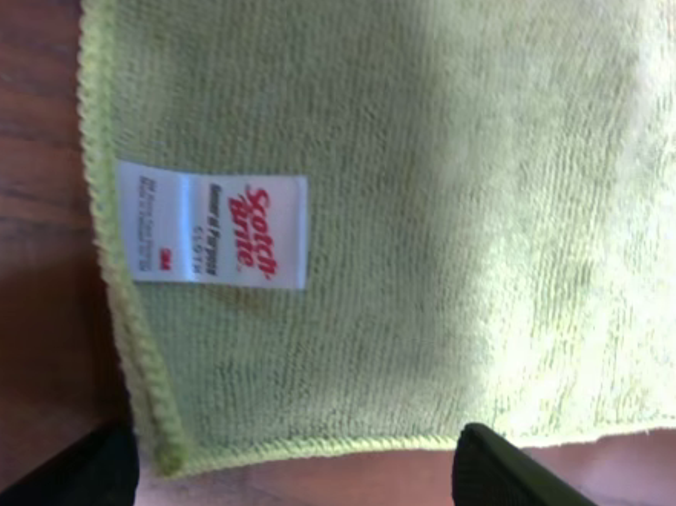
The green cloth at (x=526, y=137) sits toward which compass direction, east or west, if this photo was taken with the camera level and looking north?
east
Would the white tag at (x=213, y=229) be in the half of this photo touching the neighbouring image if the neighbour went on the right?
no
